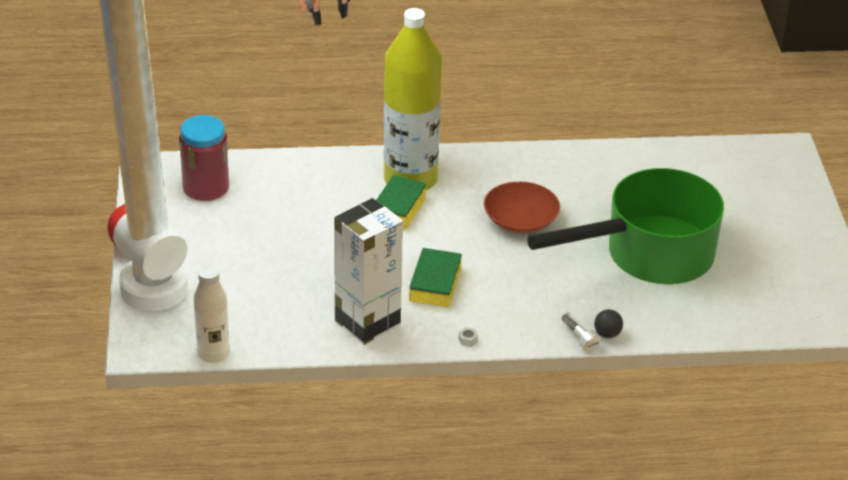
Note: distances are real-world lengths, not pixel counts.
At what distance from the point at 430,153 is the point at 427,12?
6.993 ft

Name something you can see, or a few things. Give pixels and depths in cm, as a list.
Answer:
- bottle [211,316]: 273.3 cm
- bowl [521,206]: 307.9 cm

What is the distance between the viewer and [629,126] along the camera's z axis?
4772 millimetres

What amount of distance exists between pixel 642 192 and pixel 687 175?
76 mm

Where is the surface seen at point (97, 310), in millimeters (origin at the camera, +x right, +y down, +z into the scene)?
(-707, 153, 4203)

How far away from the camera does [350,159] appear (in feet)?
10.404

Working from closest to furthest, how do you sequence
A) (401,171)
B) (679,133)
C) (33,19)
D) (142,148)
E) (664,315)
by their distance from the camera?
(142,148), (664,315), (401,171), (679,133), (33,19)

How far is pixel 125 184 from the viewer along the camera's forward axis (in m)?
2.750

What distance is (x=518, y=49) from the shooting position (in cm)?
502.3

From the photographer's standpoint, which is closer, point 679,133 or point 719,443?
point 719,443

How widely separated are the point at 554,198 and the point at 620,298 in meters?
0.225

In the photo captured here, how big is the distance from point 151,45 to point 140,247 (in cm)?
227.2

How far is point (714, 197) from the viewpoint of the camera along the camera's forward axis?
2983mm

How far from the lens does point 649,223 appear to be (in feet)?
10.018

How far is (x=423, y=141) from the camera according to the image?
3.045 m

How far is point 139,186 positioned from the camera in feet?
8.992

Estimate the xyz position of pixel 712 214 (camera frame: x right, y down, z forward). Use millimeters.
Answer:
(446, -39, 3000)

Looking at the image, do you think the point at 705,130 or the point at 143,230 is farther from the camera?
the point at 705,130
